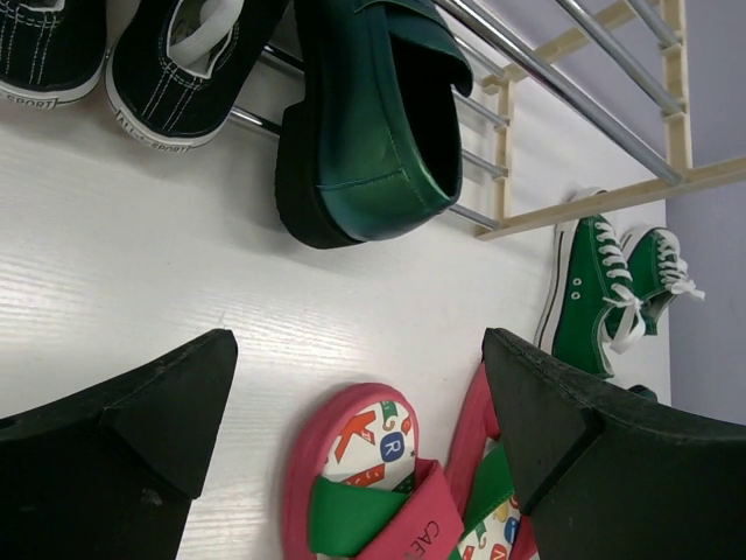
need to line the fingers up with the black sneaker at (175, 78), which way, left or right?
Left.

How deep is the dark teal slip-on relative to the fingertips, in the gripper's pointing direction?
Around 135 mm.

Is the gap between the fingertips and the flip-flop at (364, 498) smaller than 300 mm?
Yep.

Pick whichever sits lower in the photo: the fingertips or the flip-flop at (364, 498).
The flip-flop at (364, 498).

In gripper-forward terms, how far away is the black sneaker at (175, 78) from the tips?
Around 118 mm.

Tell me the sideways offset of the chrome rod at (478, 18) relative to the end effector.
Right 52 mm.

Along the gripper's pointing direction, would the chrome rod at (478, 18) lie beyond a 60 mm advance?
Yep.

